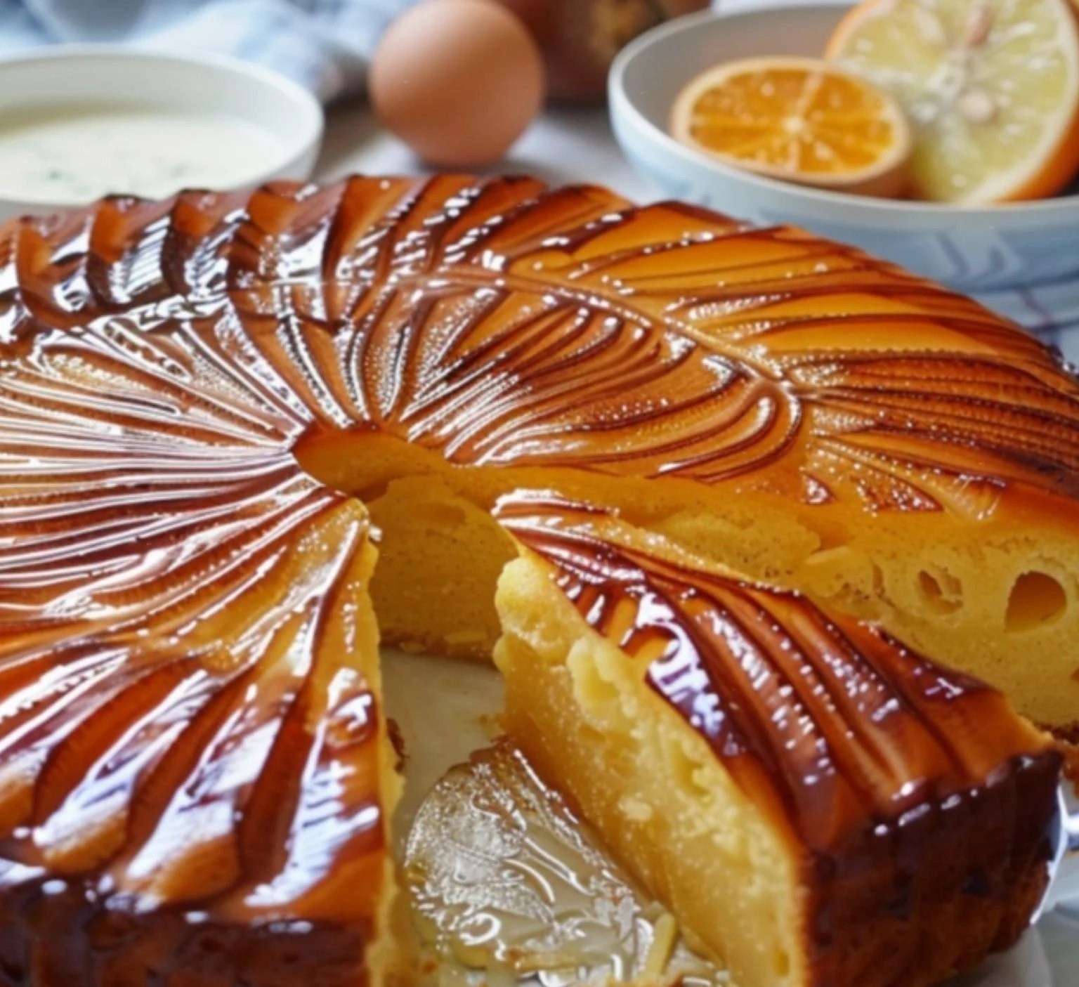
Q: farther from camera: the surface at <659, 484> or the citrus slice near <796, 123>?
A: The citrus slice near <796, 123>, it's more distant.
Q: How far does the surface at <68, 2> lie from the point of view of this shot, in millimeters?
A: 773 millimeters from the camera.
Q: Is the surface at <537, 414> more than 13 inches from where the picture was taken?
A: yes
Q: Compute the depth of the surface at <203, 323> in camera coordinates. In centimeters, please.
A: 51.1 centimeters or so.
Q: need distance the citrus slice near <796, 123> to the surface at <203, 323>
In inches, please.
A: It's about 7.3 inches.
